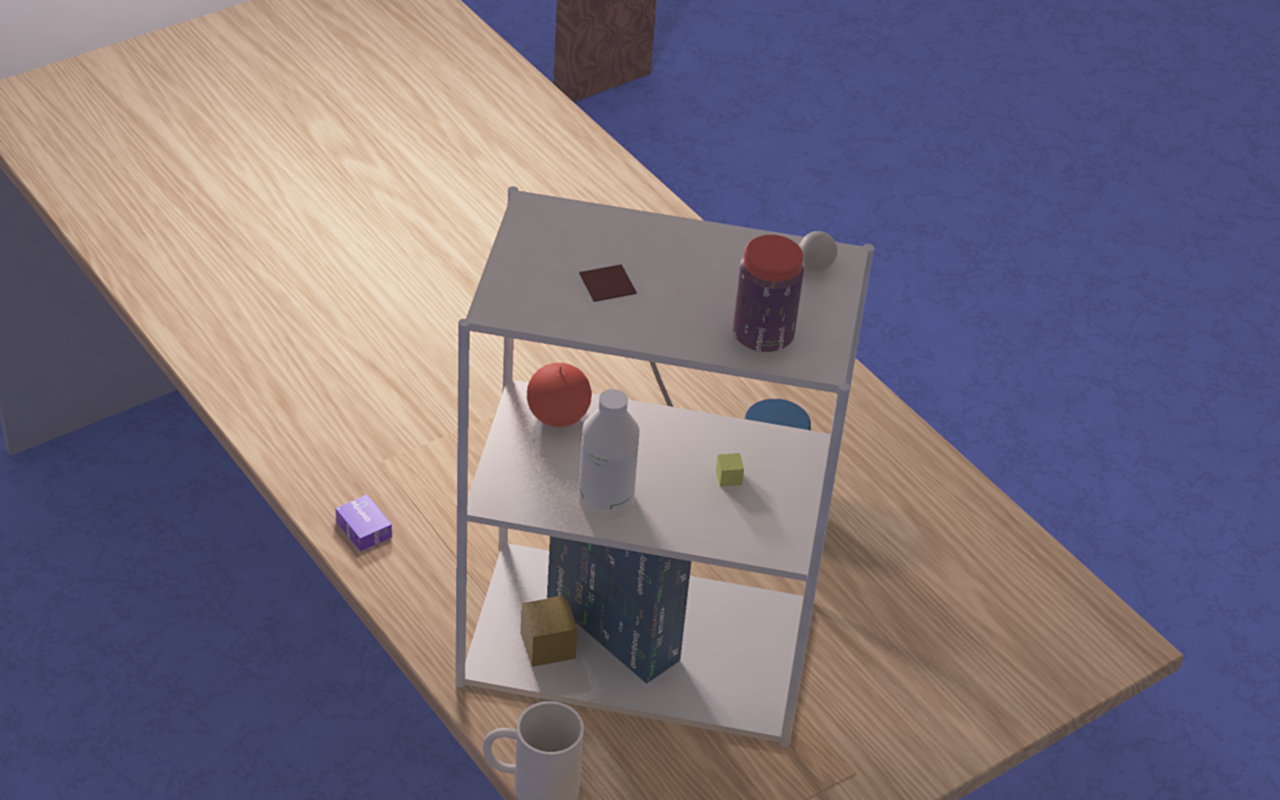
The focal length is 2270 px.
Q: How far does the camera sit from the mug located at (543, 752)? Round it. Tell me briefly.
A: Estimated at 2.4 meters.
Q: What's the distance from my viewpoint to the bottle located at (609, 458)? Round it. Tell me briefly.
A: Approximately 2.4 meters.
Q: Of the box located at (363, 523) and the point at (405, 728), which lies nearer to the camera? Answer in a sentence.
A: The box located at (363, 523) is nearer the lens.
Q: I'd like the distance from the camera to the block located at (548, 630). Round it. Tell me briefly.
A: Maybe 2.6 meters.
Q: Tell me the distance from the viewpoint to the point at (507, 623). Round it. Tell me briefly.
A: About 2.7 meters.
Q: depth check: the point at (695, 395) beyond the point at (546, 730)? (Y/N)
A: Y.
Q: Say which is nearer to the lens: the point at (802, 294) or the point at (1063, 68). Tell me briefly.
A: Looks like the point at (802, 294).
